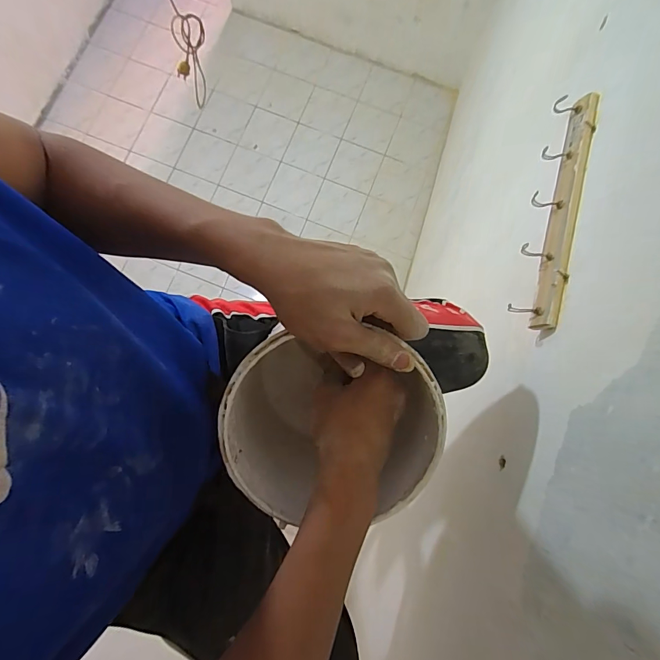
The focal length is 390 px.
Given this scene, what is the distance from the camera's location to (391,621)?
3.065 feet

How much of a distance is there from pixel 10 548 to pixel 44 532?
20mm

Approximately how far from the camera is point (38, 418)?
20.2 centimetres

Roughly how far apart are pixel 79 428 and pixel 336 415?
0.180m

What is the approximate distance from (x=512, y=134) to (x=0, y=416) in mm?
2329

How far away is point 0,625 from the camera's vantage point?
0.185 m

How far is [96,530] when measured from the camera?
25.4cm

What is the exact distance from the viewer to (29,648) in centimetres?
20.3

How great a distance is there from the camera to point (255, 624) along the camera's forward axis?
0.261 m

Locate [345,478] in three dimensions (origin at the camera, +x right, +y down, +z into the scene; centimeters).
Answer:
(1.2, 11.5, 30.0)

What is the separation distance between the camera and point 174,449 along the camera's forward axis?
1.194 ft

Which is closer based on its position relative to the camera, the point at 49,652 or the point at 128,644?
the point at 49,652

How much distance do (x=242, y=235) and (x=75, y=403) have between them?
5.84 inches

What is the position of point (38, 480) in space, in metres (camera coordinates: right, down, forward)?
(-0.151, 0.078, 0.205)

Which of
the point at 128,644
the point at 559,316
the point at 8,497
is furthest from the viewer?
the point at 559,316

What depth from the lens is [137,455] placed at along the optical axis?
29.6cm

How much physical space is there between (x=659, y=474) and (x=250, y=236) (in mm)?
384

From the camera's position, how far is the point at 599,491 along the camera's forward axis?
390 mm

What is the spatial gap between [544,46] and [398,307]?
2025 mm

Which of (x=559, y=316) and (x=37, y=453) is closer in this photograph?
(x=37, y=453)

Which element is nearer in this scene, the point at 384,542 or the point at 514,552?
the point at 514,552

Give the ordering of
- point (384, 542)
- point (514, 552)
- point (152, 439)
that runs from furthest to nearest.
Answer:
1. point (384, 542)
2. point (514, 552)
3. point (152, 439)

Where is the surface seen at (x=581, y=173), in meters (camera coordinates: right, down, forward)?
(0.405, -0.251, 0.638)
